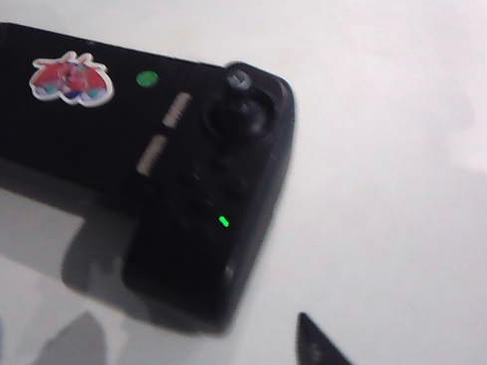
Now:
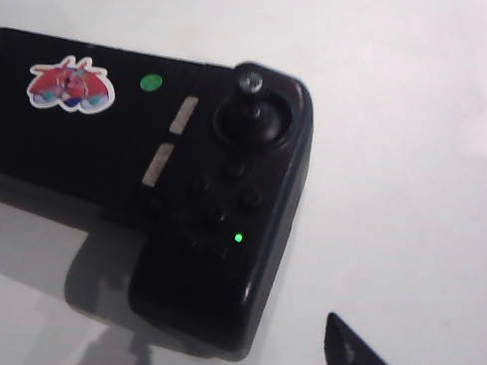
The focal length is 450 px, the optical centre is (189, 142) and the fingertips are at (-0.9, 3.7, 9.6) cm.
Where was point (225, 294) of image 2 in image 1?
[209, 271]
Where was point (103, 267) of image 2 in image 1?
[98, 249]
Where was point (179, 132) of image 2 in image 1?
[171, 125]
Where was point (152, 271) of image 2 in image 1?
[144, 249]
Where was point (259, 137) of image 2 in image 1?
[244, 131]
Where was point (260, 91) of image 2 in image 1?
[246, 88]
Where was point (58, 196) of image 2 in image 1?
[57, 182]
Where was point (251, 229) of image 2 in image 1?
[234, 214]
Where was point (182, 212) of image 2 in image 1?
[173, 197]
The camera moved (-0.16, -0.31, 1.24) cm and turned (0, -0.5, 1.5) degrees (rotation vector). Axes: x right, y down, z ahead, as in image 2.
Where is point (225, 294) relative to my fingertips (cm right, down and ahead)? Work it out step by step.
Same point in image 1: (209, 271)
Lens distortion: small
With the camera's turn undone = (209, 271) rotated by (0, 0.5, -1.5) degrees = (216, 270)
Parallax in y = 270 - 294 = -24 px
Pixels from centre = 270 - 142 = 128 px
Depth = (focal length × move down - pixels from centre × move ahead) / parallax = (450 × (-0.31) - 128 × 1.24) / (-24) = (-139.5 - 158.72) / (-24) = -298.22 / (-24) = 12.4 cm
Right of the camera = (x - centre x) × depth / focal length = (225 - 189) × 12.4 / 450 = 1.0 cm
Down from the camera = (y - centre y) × depth / focal length = (294 - 142) × 12.4 / 450 = 4.2 cm
From the fingertips = (right, down, depth) - fingertips = (1.0, 4.2, 12.4) - (-0.9, 3.7, 9.6) = (1.9, 0.5, 2.8) cm
Would closing now pinch that exact spot? no
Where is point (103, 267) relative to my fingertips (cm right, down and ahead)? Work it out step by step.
Same point in image 1: (98, 249)
Lens distortion: small
With the camera's turn undone = (98, 249) rotated by (0, 0.5, -1.5) degrees = (105, 251)
Parallax in y = 251 - 267 = -16 px
Pixels from centre = 251 - 142 = 109 px
Depth = (focal length × move down - pixels from centre × move ahead) / parallax = (450 × (-0.31) - 109 × 1.24) / (-16) = (-139.5 - 135.16) / (-16) = -274.66 / (-16) = 17.2 cm
Right of the camera = (x - centre x) × depth / focal length = (103 - 189) × 17.2 / 450 = -3.3 cm
Down from the camera = (y - centre y) × depth / focal length = (267 - 142) × 17.2 / 450 = 4.8 cm
From the fingertips = (right, down, depth) - fingertips = (-3.3, 4.8, 17.2) - (-0.9, 3.7, 9.6) = (-2.4, 1.1, 7.6) cm
Would closing now pinch that exact spot? no
